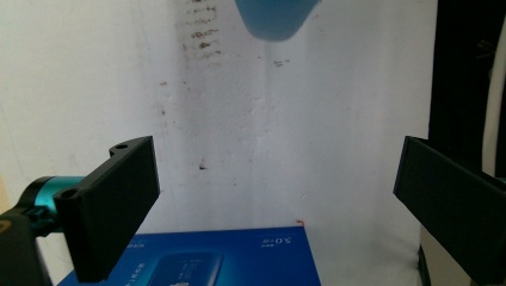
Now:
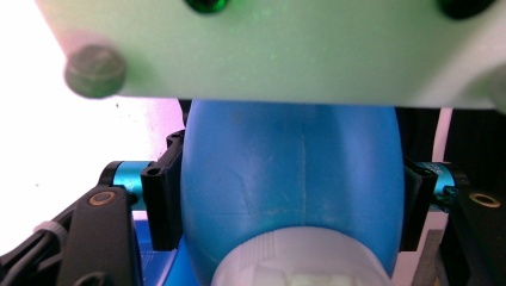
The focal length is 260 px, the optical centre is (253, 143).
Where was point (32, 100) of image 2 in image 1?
[86, 110]
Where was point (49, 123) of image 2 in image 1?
[99, 131]
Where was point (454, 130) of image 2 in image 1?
[505, 132]
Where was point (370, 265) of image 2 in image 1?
out of view
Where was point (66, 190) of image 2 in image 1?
hidden
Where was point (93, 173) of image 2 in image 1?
hidden
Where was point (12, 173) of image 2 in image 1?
hidden
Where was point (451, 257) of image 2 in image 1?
on the gripper
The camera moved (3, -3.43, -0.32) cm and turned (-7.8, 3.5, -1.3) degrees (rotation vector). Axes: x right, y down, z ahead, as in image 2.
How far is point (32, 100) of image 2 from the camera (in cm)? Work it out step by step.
Match in image 1: (86, 110)
Lens distortion: small
Without the rotation = (86, 110) rotated by (7.8, -3.5, 1.3) degrees = (59, 67)
Parallax in y = 67 - 100 = -33 px
Pixels from centre = 67 - 143 = -76 px
Depth = (focal length * move down - pixels from centre * move ahead) / parallax = (260 * (-3.43) - (-76) * (-0.32)) / (-33) = (-891.8 - 24.32) / (-33) = -916.12 / (-33) = 27.8 cm
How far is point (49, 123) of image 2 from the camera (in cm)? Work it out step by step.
Match in image 1: (99, 131)
Lens distortion: small
Without the rotation = (99, 131) rotated by (7.8, -3.5, 1.3) degrees = (75, 90)
Parallax in y = 90 - 123 = -33 px
Pixels from centre = 90 - 143 = -53 px
Depth = (focal length * move down - pixels from centre * move ahead) / parallax = (260 * (-3.43) - (-53) * (-0.32)) / (-33) = (-891.8 - 16.96) / (-33) = -908.76 / (-33) = 27.5 cm
